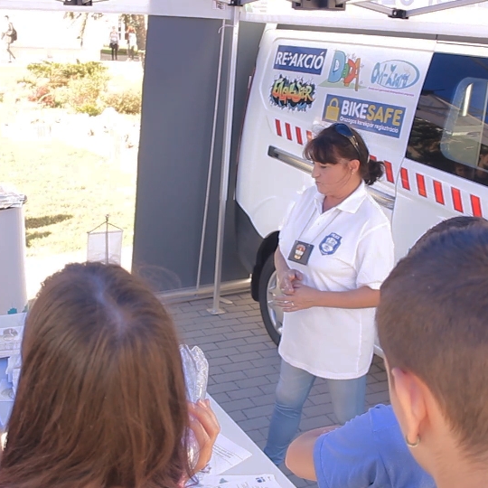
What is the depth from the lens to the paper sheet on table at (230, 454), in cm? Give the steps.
Opposite edges: (223, 435), (207, 473)
Real span across the line of sight ≈ 12.3 cm
Span in the image = √((223 − 207)² + (473 − 435)²) = 41 px
Focal length ≈ 680 px
Distance from the camera = focal length × real span / span in the image = 680 × 12.3 / 41 = 204.0 cm
